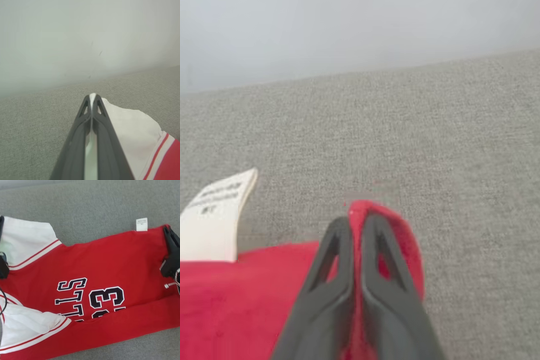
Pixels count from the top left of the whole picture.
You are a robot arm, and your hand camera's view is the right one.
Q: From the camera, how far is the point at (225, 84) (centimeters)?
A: approx. 44.2 cm
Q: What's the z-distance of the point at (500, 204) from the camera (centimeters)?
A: approx. 17.8 cm
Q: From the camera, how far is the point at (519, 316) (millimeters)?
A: approx. 139 mm
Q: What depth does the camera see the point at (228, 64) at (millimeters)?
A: approx. 429 mm
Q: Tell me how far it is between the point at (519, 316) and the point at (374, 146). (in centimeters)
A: approx. 11.8 cm
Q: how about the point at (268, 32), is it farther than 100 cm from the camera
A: no
